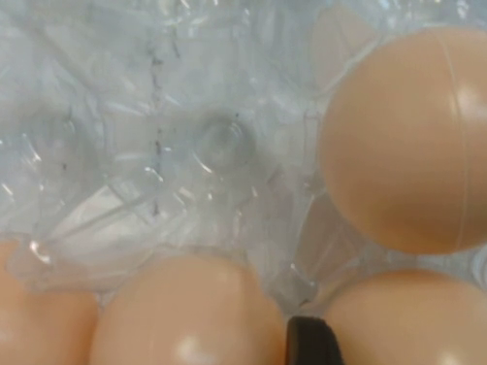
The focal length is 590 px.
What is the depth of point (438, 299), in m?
0.112
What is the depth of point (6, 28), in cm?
16.9
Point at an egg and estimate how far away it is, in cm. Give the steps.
Location: (423, 135)
Opposite edges: (422, 31), (422, 253)
Apparent size = 253 - 31 = 222 px
Real size: about 3.9 cm
Depth = focal length * real size / apparent size = 590 * 3.9 / 222 = 10.4 cm
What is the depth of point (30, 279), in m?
0.127
